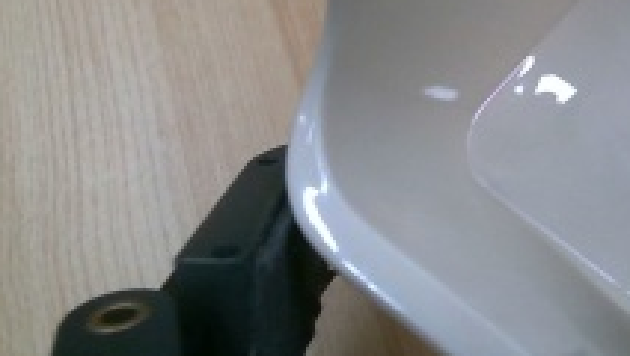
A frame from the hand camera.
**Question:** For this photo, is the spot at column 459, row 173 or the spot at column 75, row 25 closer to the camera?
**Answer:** The spot at column 459, row 173

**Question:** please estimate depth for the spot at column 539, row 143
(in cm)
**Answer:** 13.9 cm

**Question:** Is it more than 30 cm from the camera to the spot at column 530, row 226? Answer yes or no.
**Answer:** No

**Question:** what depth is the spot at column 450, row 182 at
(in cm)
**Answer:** 12.3 cm

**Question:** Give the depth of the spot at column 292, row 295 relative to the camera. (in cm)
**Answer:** 8.1 cm

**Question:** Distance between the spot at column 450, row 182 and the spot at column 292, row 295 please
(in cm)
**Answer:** 5.2 cm

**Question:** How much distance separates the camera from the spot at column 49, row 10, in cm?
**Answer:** 16.8 cm

